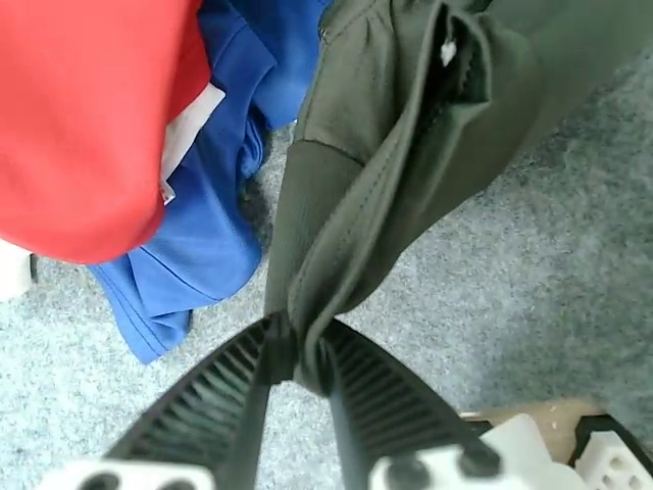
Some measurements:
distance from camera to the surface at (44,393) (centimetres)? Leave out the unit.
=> 29
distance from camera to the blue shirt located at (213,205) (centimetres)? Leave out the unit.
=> 21
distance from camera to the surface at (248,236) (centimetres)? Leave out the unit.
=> 22
